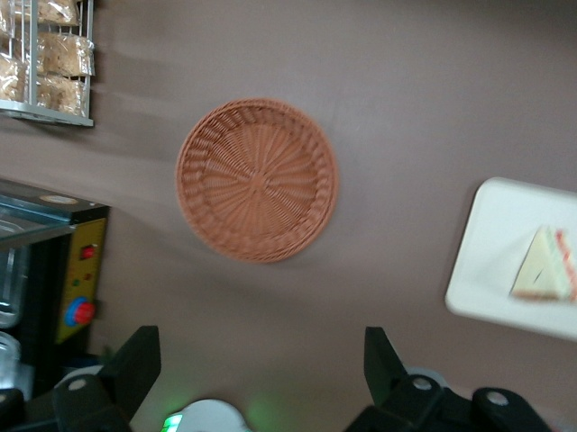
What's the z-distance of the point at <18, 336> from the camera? 24.1 in
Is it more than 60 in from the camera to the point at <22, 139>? no
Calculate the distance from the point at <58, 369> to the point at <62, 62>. 22.7 in
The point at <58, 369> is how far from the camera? 26.7 in
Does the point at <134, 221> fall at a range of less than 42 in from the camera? yes
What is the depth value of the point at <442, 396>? 3.9 in
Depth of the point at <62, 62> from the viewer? 24.3 in
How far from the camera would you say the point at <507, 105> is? 25.0 in
